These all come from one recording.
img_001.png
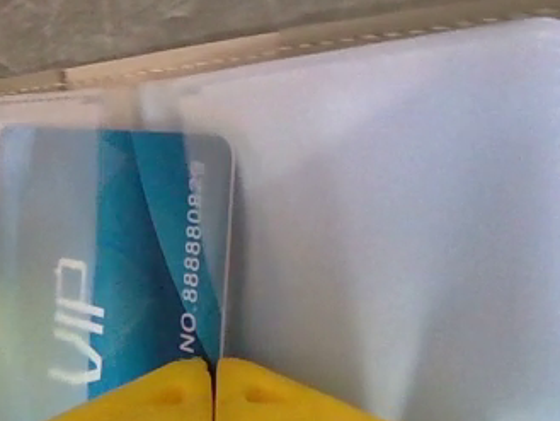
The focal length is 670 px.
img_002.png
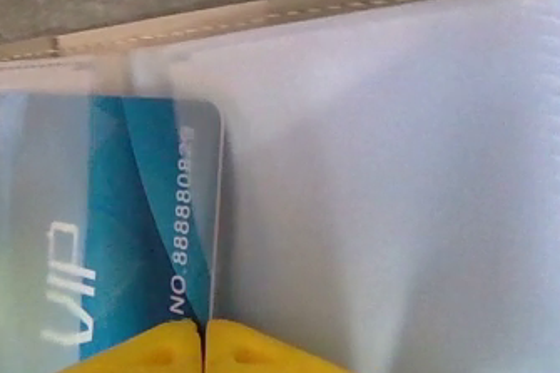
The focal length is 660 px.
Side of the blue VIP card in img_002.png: left.
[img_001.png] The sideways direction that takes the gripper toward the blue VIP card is left.
